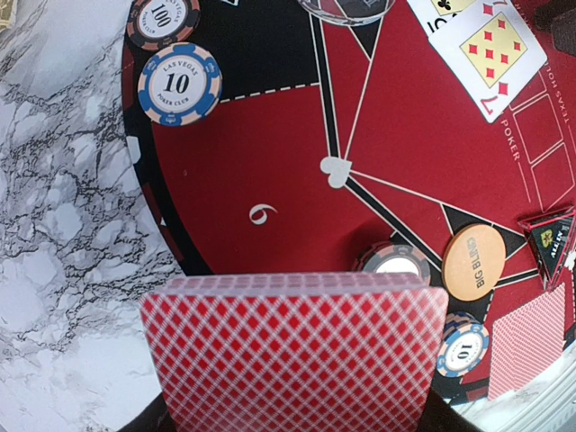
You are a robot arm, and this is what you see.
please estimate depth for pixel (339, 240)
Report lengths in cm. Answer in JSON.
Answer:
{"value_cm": 15.7}
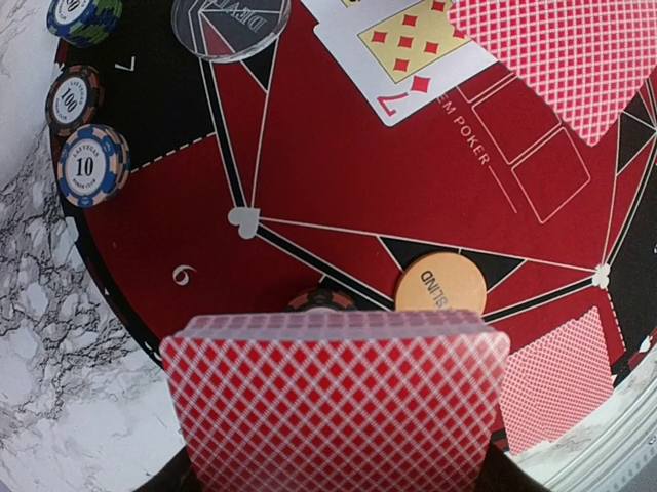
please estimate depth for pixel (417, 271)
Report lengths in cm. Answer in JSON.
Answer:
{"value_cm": 16.3}
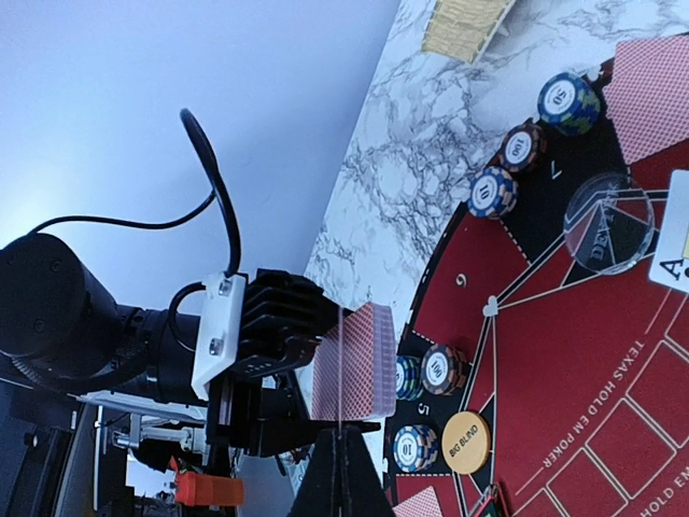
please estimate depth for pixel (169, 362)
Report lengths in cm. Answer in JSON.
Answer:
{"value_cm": 18.6}
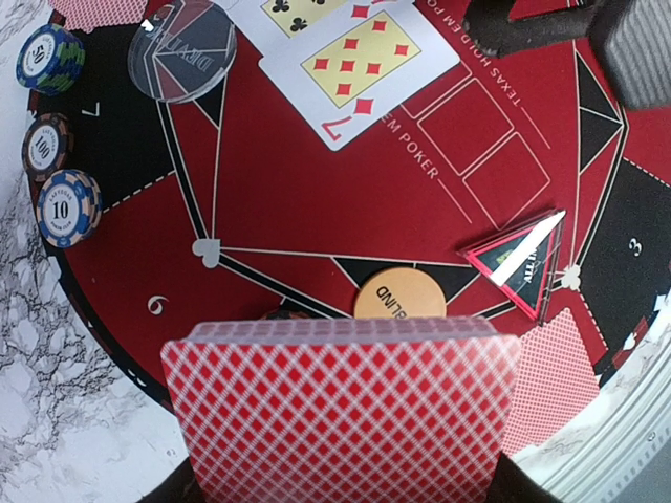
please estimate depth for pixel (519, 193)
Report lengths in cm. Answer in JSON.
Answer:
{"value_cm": 17.6}
